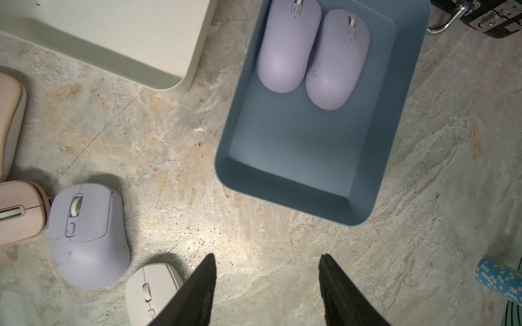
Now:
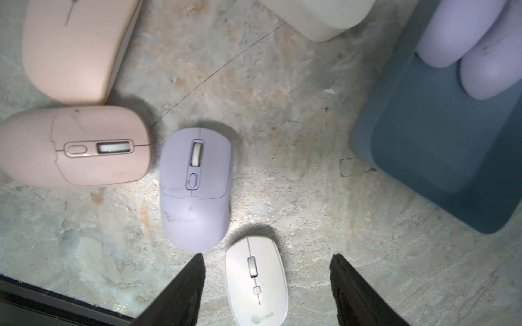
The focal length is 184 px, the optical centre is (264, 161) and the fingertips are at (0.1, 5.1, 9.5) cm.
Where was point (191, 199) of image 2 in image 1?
[70, 244]
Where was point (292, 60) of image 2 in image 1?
[160, 112]
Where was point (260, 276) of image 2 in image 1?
[154, 299]
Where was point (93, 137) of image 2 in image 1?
out of view
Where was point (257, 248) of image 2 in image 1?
[151, 275]
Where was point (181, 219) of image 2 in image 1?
[64, 263]
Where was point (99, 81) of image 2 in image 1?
out of view
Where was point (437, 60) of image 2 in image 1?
[280, 87]
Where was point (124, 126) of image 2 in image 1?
[15, 196]
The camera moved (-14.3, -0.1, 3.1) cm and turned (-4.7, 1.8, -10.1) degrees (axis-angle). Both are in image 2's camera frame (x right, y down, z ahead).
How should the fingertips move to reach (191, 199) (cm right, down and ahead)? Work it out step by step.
Same point in image 1: (70, 244)
Lens distortion: small
With the camera's turn undone = (70, 244) rotated by (4.7, -1.8, 10.1) degrees = (52, 193)
Shift in x = 52 − 191 = -139 px
Pixels from centre = 52 − 264 = -212 px
Depth = (focal length × move right − pixels from centre × move ahead) / shift = (184 × (-14.3) − (-212) × 3.1) / (-139) = (-2631.2 − (-657.2)) / (-139) = -1974 / (-139) = 14.2 cm
Right of the camera ≈ -5.6 cm
Down from the camera ≈ 2.7 cm
From the fingertips = (right, down, depth) − fingertips = (-5.6, 2.7, 14.2) − (0.1, 5.1, 9.5) = (-5.7, -2.4, 4.7) cm
Is that point where the fingertips would close? no
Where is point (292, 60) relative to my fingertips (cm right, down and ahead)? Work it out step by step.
Same point in image 1: (160, 112)
Lens distortion: small
With the camera's turn undone = (160, 112) rotated by (4.7, -1.8, 10.1) degrees = (161, 75)
Shift in x = 161 − 292 = -131 px
Pixels from centre = 161 − 264 = -103 px
Depth = (focal length × move right − pixels from centre × move ahead) / shift = (184 × (-14.3) − (-103) × 3.1) / (-131) = (-2631.2 − (-319.3)) / (-131) = -2311.9 / (-131) = 17.6 cm
Right of the camera ≈ 2.7 cm
Down from the camera ≈ -9.1 cm
From the fingertips = (right, down, depth) − fingertips = (2.7, -9.1, 17.6) − (0.1, 5.1, 9.5) = (2.6, -14.2, 8.1) cm
Is that point where the fingertips would close? no
